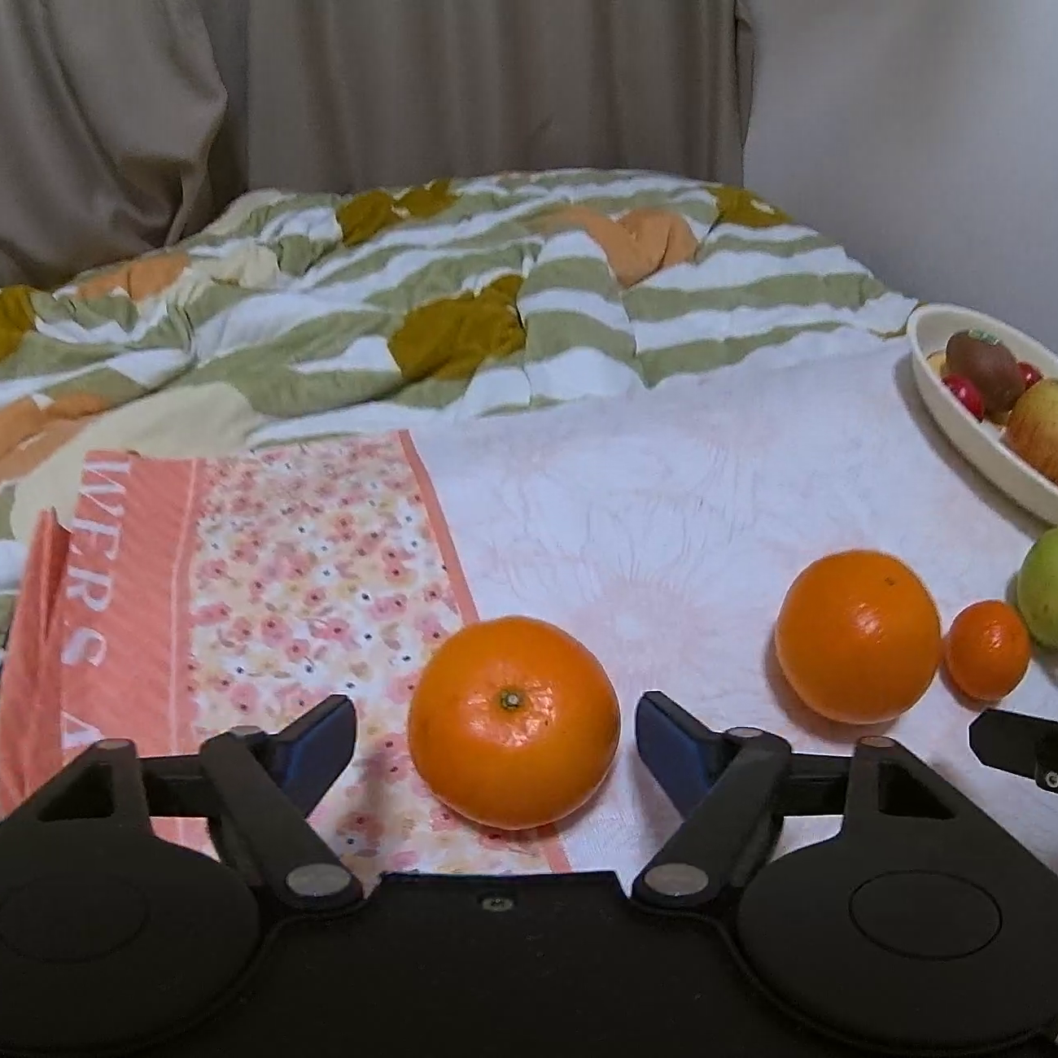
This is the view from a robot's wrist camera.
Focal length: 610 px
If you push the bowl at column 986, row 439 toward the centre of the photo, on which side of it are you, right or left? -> Right
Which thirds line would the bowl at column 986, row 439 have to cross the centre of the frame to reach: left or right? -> Left
